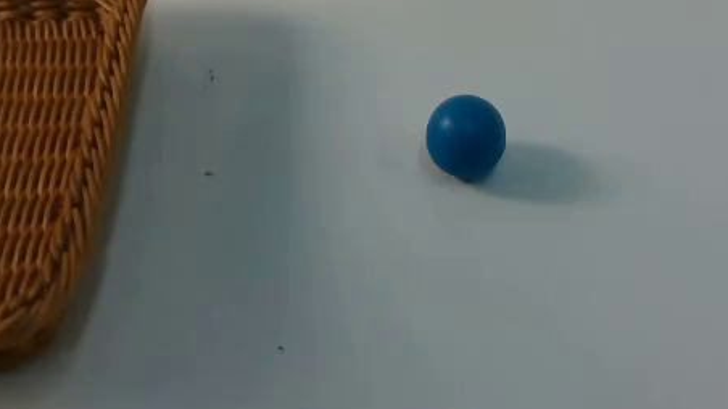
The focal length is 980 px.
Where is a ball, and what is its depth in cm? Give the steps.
Pixel: (466, 136)
Endpoints: (465, 95), (465, 182)
Size in pixels = 182 - 95 = 87 px
Actual size ≈ 4.6 cm
Depth = focal length * actual size / size in pixels = 980 * 4.6 / 87 = 51.8 cm
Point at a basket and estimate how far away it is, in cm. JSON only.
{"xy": [111, 57], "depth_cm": 52.5}
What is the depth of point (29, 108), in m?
0.550
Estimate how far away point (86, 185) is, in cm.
47.6
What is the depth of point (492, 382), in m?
0.451
